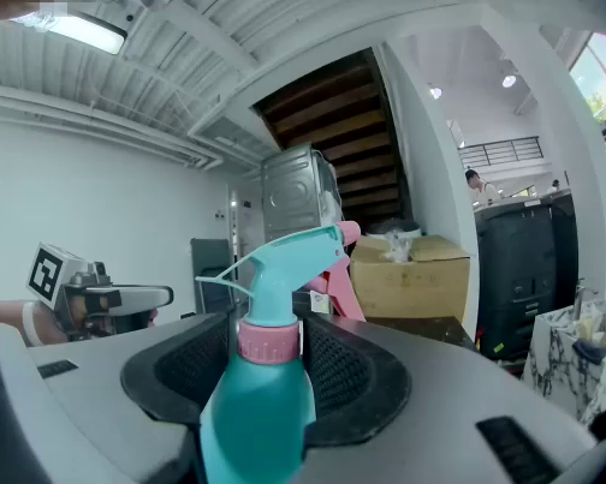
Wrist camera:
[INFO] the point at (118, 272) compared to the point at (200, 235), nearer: the point at (118, 272)
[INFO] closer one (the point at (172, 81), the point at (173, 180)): the point at (172, 81)
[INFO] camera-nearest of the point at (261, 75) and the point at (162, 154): the point at (261, 75)
